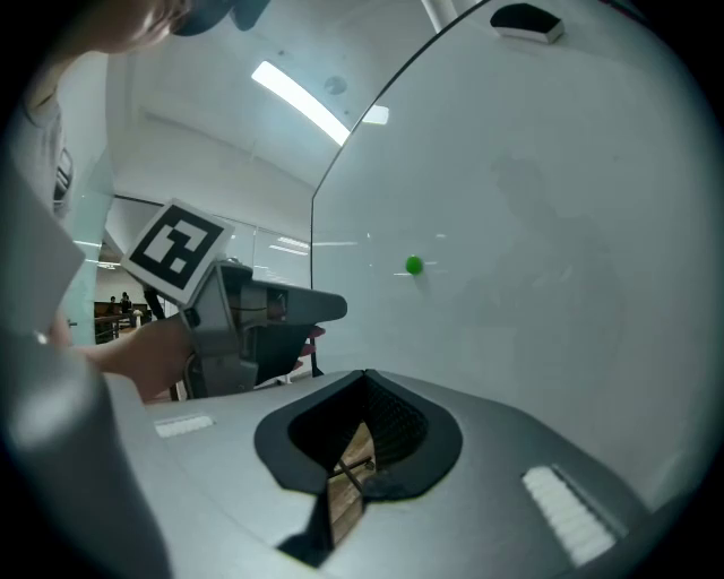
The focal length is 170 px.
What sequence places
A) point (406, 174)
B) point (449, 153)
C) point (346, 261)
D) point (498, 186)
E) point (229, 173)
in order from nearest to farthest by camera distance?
point (498, 186), point (449, 153), point (406, 174), point (346, 261), point (229, 173)

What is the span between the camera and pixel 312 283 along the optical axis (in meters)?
0.783

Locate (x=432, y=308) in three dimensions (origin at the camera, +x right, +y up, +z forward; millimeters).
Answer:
(103, -33, 242)

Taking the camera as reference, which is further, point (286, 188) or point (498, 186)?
point (286, 188)

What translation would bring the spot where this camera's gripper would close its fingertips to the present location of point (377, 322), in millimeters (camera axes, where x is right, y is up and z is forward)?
(36, -25, 250)

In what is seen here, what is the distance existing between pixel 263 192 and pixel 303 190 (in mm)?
763

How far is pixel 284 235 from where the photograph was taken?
2.523 meters

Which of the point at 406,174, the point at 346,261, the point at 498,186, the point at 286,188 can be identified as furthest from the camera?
the point at 286,188

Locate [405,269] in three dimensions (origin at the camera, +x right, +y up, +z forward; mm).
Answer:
(73, 28, 288)

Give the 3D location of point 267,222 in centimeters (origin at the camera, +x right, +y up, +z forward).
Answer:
(-143.6, 96.1, 227.9)

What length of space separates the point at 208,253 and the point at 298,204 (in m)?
3.093

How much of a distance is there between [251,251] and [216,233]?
2.547m

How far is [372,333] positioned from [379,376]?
0.918 ft

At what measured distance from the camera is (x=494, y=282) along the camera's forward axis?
0.547 ft

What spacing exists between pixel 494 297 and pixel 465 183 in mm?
153

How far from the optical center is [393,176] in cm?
31.0

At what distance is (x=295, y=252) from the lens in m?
2.722

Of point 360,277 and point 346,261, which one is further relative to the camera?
point 346,261

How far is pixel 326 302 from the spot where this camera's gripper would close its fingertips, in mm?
57

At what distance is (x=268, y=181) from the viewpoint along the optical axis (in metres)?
2.182

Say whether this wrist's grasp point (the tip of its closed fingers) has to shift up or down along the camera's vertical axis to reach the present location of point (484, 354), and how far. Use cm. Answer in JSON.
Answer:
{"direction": "down", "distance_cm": 2.9}

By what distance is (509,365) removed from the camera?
0.478ft

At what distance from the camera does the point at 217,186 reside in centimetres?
163.7

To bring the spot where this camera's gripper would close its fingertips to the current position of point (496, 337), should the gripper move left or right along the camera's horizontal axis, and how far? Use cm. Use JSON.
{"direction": "right", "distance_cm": 15.9}

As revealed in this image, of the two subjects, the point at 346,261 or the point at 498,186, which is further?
the point at 346,261

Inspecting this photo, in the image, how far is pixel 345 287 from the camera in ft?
1.586

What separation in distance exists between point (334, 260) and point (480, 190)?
1.494ft
